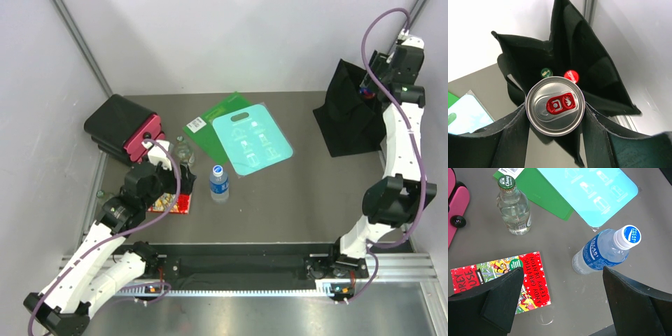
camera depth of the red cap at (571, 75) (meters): 0.232
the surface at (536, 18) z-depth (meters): 0.407
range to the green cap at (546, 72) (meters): 0.303
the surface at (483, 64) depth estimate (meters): 0.514
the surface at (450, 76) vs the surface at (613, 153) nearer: surface at (613, 153)
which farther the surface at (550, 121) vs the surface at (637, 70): surface at (637, 70)
